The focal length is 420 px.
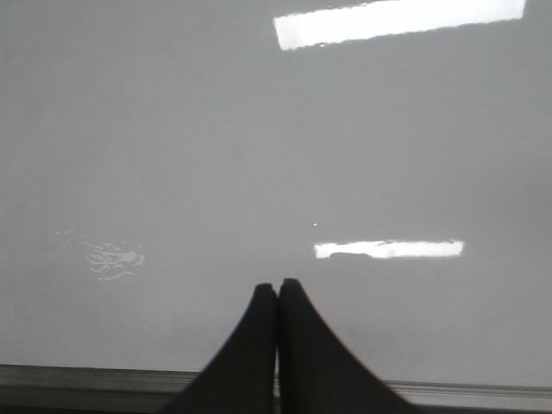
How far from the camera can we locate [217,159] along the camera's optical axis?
40.2cm

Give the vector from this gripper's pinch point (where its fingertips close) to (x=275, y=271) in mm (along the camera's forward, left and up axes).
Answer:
(263, 4, -34)

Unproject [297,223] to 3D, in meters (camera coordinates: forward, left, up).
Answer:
(0.382, -0.016, -0.023)

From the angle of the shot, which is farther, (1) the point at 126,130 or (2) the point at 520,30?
(1) the point at 126,130

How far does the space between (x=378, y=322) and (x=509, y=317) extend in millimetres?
103

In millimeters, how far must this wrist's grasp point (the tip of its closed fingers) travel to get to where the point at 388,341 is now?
271

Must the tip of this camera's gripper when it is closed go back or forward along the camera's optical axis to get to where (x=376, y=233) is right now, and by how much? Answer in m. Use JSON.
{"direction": "forward", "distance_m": 0.251}

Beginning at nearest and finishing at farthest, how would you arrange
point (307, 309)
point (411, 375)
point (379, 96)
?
point (307, 309) < point (411, 375) < point (379, 96)

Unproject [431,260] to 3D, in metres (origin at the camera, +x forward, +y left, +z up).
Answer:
(0.358, -0.128, -0.052)

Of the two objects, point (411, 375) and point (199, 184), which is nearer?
point (411, 375)

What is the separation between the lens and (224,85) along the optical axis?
410 millimetres

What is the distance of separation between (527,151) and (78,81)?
1.410ft

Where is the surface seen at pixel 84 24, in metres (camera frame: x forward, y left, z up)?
(0.444, 0.203, 0.180)

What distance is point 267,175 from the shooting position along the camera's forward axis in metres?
0.39

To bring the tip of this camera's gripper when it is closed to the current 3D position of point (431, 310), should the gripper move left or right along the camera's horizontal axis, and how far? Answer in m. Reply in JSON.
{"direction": "right", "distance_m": 0.126}

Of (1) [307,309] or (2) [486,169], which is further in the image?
(2) [486,169]

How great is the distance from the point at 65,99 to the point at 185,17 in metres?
0.15

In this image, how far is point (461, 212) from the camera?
1.177 feet

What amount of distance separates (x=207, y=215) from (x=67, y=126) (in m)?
0.18

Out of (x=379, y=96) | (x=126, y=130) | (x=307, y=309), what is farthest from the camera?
(x=126, y=130)

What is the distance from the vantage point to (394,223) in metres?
0.37

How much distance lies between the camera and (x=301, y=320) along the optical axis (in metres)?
0.09

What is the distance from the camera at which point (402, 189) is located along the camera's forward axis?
36.9cm

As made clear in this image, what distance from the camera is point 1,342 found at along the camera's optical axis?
0.42 m

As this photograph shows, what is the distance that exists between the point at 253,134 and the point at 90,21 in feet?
0.71

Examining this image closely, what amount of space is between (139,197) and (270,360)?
1.187ft

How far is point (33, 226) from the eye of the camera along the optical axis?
428mm
